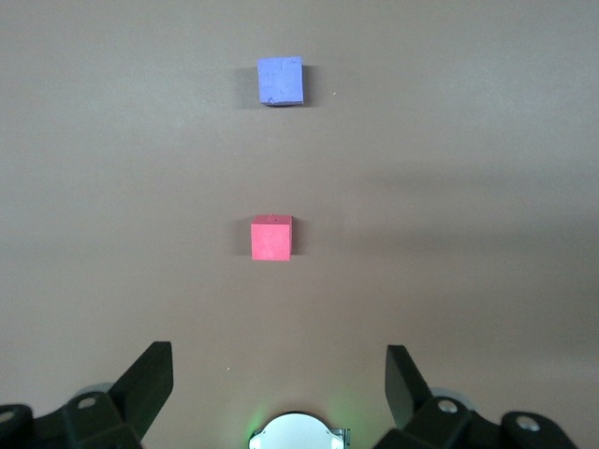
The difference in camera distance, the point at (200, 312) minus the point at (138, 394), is 54.0 cm.
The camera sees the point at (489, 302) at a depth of 64.7 cm.
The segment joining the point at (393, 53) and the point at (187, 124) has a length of 33.8 cm.
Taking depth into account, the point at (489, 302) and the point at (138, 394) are 65.9 cm apart.
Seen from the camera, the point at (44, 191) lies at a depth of 60.9 cm.
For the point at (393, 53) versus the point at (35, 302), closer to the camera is the point at (393, 53).
